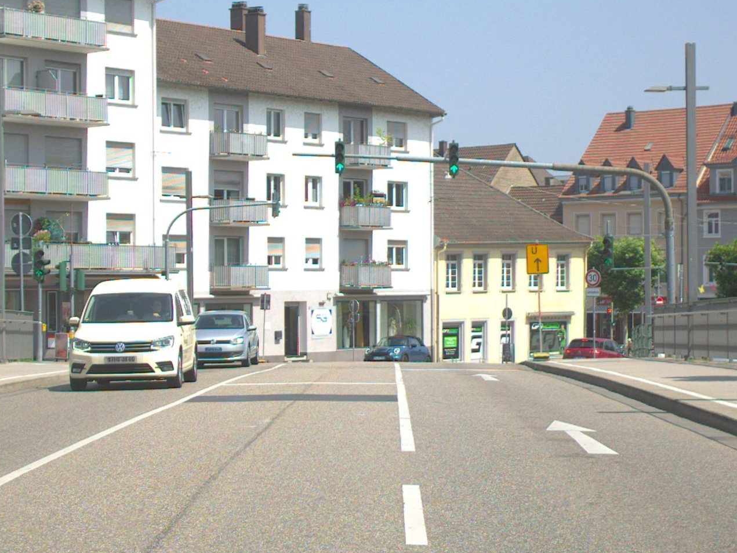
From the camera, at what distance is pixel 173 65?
79792 millimetres

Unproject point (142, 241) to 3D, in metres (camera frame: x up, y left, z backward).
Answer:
(1.39, 8.99, -78.72)

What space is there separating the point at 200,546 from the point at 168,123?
69655 mm

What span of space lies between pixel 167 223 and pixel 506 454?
208 feet

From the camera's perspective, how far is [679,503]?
1325cm

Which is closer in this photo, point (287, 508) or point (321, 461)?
point (287, 508)

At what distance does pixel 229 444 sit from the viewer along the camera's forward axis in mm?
17644

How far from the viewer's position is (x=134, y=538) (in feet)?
36.5

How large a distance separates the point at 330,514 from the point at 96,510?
1.50 meters

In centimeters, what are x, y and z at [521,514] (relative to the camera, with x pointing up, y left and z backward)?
(-147, -95, -1237)

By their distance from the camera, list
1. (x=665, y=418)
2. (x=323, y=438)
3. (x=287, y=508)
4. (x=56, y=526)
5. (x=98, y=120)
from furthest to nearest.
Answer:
1. (x=98, y=120)
2. (x=665, y=418)
3. (x=323, y=438)
4. (x=287, y=508)
5. (x=56, y=526)

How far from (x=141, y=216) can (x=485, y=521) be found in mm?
67467

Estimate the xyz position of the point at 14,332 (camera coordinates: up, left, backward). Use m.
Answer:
(-1.32, 8.43, -47.13)

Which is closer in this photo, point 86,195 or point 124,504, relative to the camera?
point 124,504

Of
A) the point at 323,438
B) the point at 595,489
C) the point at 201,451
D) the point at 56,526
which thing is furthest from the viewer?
the point at 323,438

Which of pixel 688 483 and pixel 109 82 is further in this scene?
pixel 109 82

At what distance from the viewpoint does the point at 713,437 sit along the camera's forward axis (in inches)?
758

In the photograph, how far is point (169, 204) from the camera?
261 ft

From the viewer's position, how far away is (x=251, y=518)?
11978 millimetres

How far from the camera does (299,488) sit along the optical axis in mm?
13778

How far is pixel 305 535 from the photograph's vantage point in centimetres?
1118

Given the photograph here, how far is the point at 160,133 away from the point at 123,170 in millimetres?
3847

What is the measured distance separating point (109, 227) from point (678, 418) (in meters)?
56.0
